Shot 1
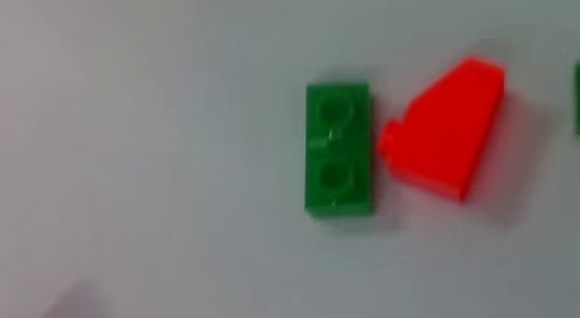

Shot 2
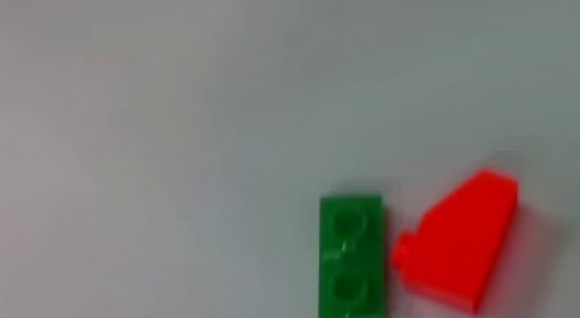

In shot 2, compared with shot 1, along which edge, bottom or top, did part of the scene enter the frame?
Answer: Top.
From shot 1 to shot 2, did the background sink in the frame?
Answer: Yes.
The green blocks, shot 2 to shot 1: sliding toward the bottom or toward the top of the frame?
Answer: Toward the top.
